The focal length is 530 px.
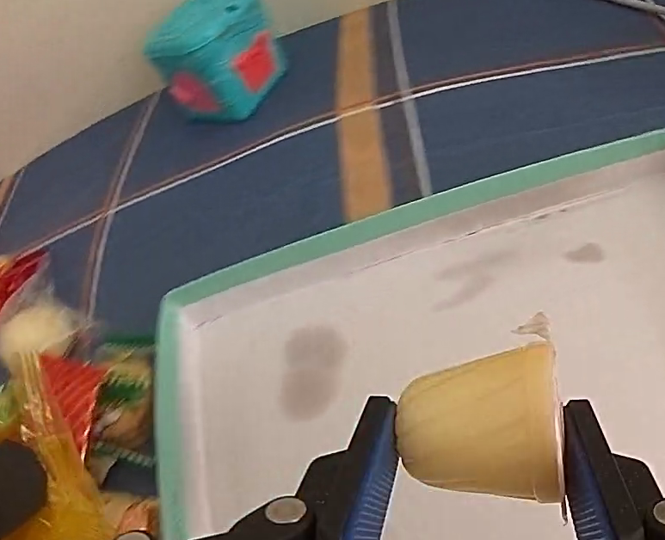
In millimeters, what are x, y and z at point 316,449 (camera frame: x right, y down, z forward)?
(-10, 77, 221)

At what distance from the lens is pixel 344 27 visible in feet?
1.35

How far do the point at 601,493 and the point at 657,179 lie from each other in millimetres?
210

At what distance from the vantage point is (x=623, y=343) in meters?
0.19

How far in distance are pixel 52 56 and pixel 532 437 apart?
52.6 cm

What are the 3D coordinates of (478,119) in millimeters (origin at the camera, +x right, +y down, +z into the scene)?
(82, -88, 289)

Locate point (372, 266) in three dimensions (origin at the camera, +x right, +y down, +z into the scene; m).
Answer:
(0.020, -0.001, 0.261)

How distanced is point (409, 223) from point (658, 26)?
0.24 m

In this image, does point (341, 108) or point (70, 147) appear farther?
point (70, 147)

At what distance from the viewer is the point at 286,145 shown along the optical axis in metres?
0.34

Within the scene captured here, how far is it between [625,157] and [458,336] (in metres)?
0.12

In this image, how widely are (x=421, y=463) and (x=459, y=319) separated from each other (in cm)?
13.3

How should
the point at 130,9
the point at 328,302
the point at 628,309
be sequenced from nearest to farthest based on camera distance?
the point at 628,309 → the point at 328,302 → the point at 130,9

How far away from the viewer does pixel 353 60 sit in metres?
0.37

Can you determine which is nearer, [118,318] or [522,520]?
[522,520]

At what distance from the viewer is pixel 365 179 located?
29.4 cm

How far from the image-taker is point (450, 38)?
34.8cm

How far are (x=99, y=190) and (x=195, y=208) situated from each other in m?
0.13

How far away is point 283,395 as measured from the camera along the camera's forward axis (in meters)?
0.24

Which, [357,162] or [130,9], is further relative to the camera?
[130,9]

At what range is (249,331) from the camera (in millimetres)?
268

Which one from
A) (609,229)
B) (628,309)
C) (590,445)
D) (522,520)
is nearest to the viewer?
(590,445)

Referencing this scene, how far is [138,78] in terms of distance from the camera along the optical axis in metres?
0.47
